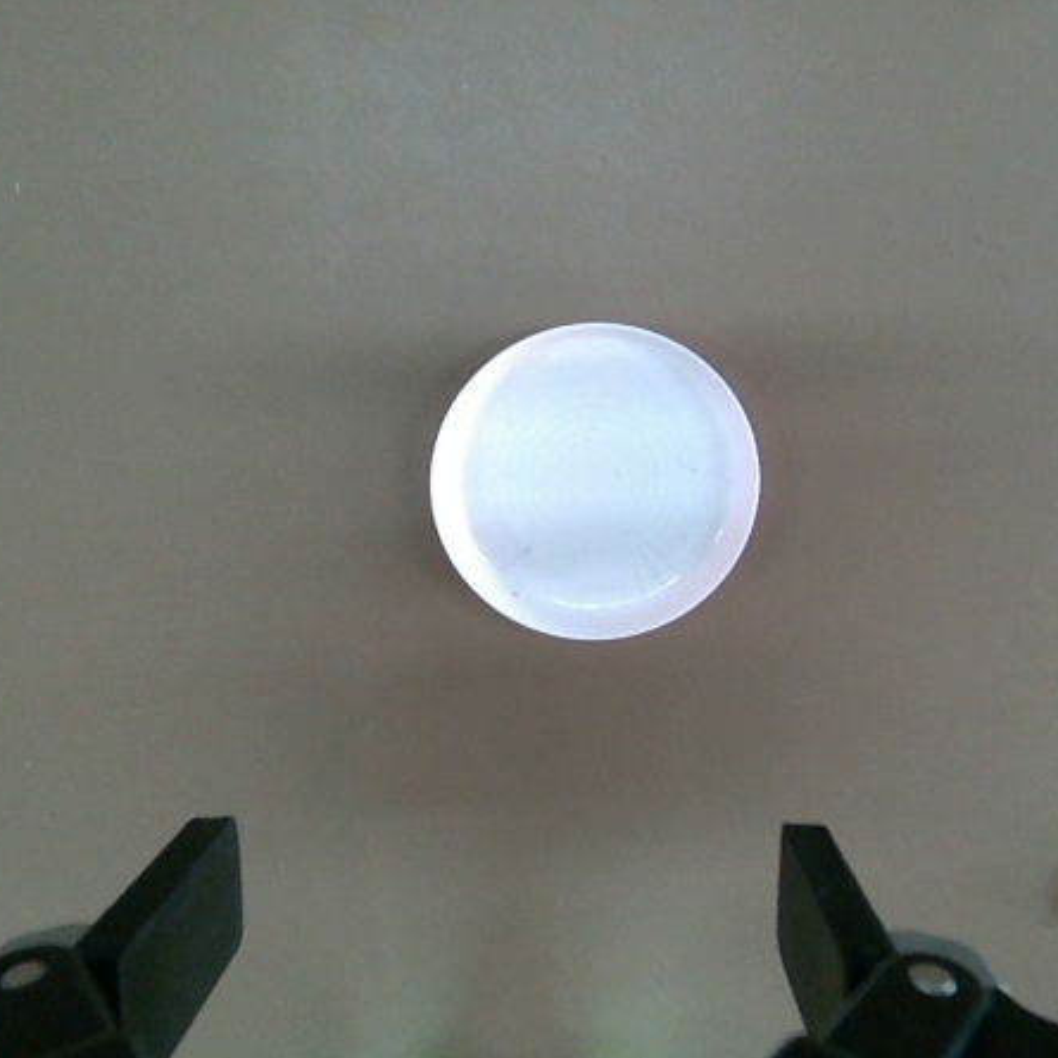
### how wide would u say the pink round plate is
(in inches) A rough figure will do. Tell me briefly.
It measures about 7 inches.

